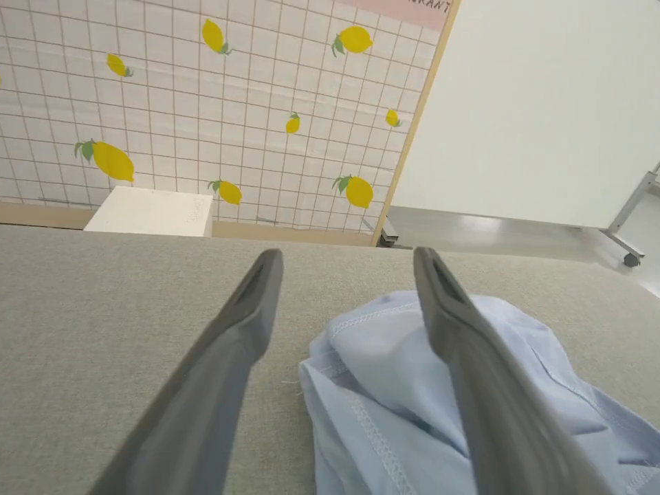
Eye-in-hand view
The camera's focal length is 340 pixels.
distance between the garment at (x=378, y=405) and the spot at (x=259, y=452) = 7.6 centimetres.
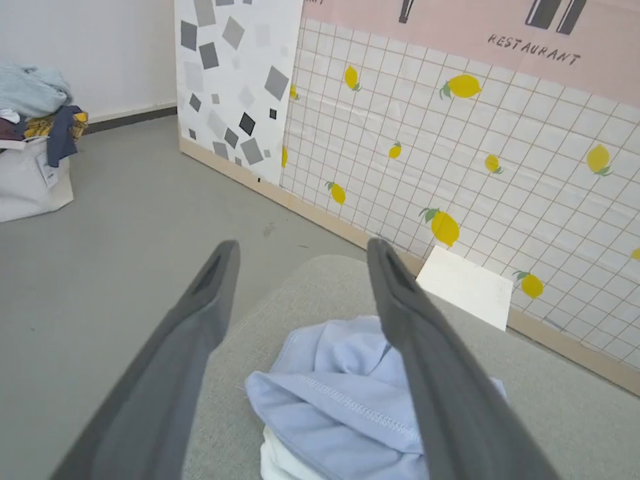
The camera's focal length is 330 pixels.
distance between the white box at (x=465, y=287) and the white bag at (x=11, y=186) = 129.5 centimetres.
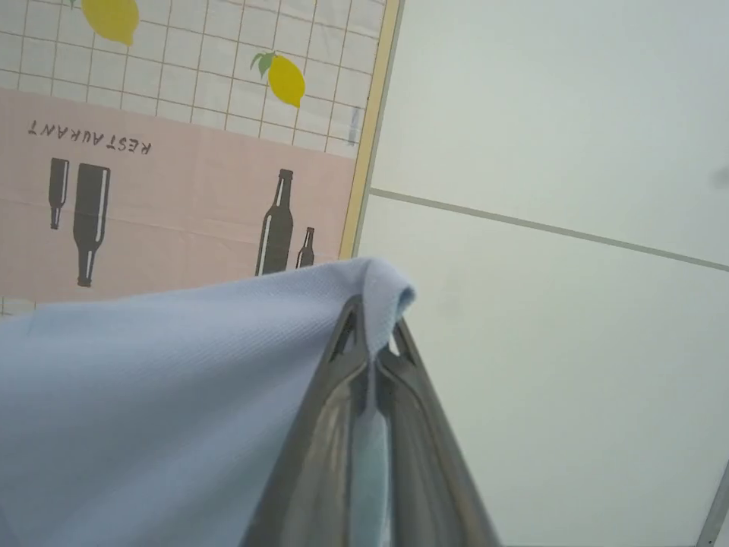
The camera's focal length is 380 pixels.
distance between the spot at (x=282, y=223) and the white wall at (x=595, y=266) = 70.9 centimetres.
